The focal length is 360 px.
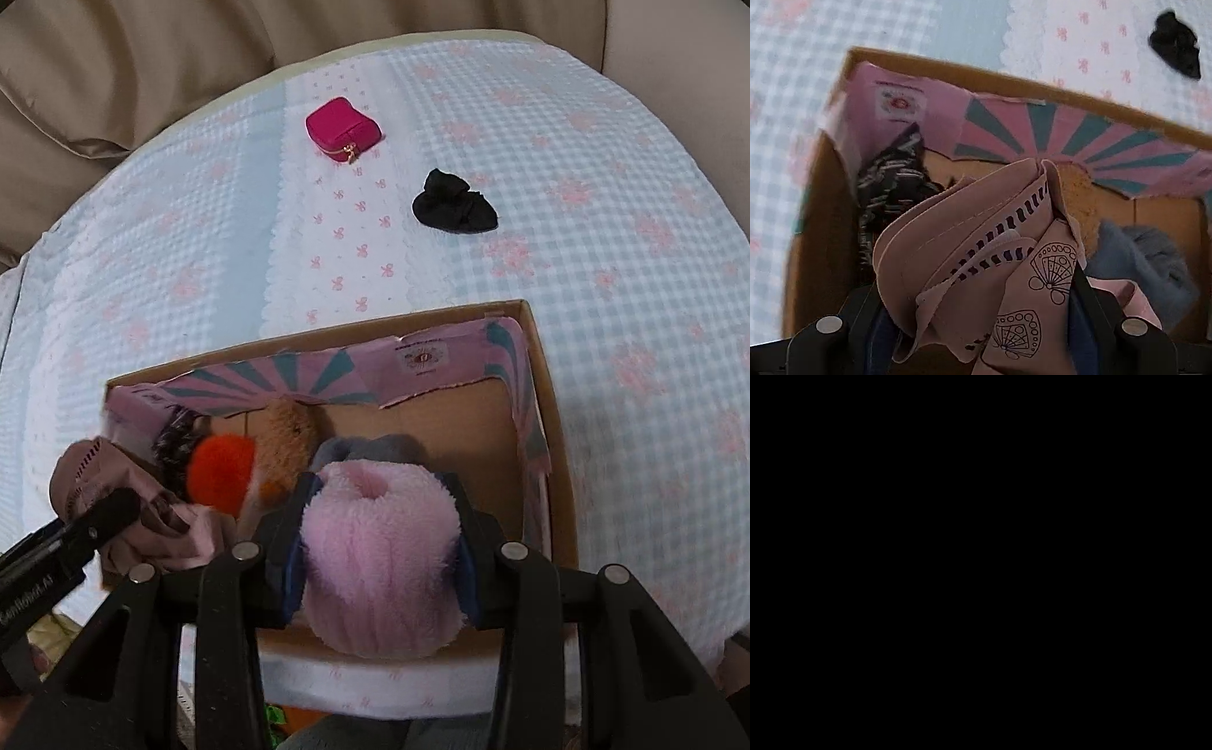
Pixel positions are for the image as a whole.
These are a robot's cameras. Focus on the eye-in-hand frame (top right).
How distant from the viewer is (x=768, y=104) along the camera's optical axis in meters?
0.231

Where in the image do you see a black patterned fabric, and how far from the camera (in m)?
(891, 179), 0.191 m

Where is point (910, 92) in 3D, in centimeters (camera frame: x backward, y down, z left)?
(-18.1, -5.0, 3.7)

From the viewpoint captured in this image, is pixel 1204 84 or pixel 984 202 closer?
pixel 984 202

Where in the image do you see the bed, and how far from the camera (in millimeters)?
(752, 19), 240 millimeters

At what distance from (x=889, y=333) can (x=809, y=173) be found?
8.2cm

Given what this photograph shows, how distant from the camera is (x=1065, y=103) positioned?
0.590 ft

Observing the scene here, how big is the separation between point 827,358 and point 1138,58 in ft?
1.195

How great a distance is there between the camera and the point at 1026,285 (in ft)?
0.308

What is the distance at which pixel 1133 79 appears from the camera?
0.314 meters

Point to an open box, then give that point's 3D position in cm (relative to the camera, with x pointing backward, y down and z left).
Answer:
(822, 232), at (-15.1, 2.1, 7.2)

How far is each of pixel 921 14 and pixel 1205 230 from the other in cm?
32.1

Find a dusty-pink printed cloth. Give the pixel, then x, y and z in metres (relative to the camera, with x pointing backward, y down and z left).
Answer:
[977, 266], at (-0.091, 0.021, 0.001)

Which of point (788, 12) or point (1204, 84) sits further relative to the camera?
point (1204, 84)

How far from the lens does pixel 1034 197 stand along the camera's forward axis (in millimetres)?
100

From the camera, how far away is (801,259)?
130 millimetres

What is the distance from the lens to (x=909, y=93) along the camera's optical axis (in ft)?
0.596

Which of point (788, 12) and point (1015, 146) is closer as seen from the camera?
point (1015, 146)

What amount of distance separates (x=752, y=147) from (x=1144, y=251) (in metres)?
0.281

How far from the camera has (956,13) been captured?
0.937 ft

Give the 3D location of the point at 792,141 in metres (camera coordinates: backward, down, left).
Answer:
(-0.231, -0.032, 0.136)
